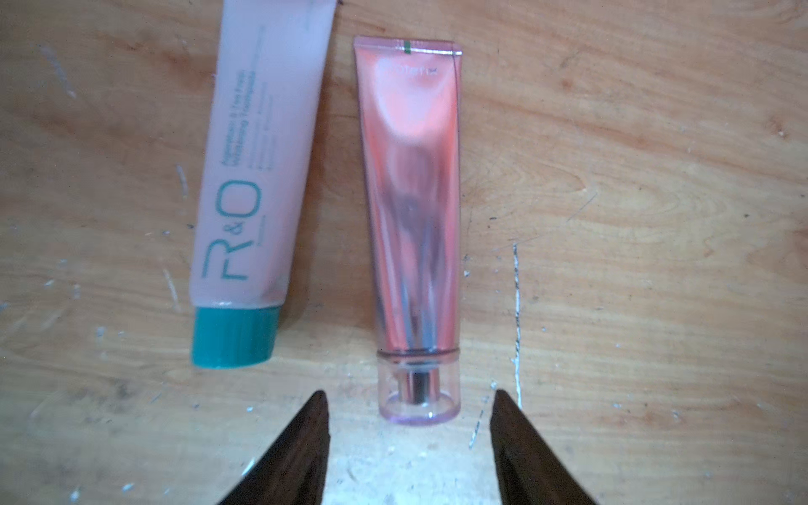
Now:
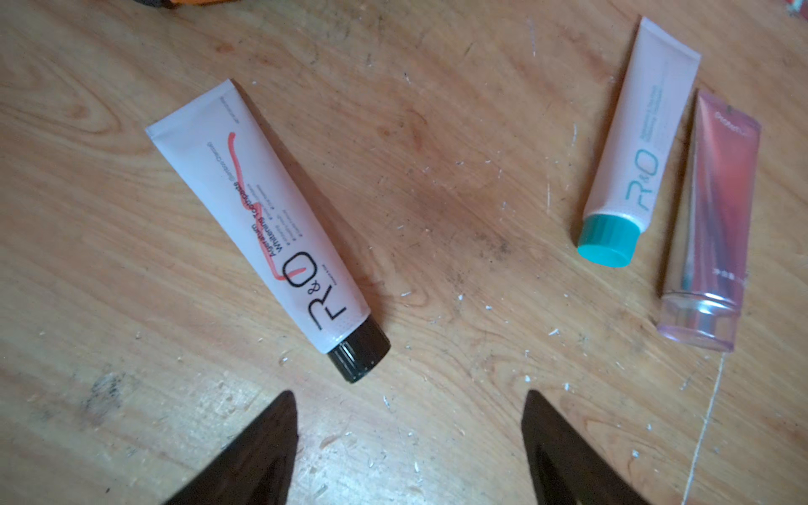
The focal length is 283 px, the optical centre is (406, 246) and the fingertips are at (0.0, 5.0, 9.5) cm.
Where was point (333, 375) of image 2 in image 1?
out of view
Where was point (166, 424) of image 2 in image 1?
out of view
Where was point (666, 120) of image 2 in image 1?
[270, 115]
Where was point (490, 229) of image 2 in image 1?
[90, 377]
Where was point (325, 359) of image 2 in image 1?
out of view
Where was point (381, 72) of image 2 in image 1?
out of view
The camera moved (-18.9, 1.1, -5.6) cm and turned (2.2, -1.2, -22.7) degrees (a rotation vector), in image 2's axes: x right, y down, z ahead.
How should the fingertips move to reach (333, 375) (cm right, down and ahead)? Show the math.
Same point in image 1: out of view, so can't triangulate
Depth by eye: about 15.8 cm
Right of the camera: about -4.0 cm
Down from the camera: about 6.8 cm
From the fingertips = (right, down, depth) - fingertips = (-4.0, 6.8, 15.8) - (0.0, 5.0, 9.5) = (-4.0, 1.8, 6.3) cm
Between the fingers? no
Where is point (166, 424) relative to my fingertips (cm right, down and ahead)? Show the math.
Same point in image 1: out of view, so can't triangulate
Depth by eye: about 14.5 cm
Right of the camera: about -12.4 cm
Down from the camera: about 8.6 cm
From the fingertips = (right, down, depth) - fingertips = (-12.4, 8.6, 14.5) - (0.0, 5.0, 9.5) = (-12.4, 3.6, 5.0) cm
Between the fingers? no
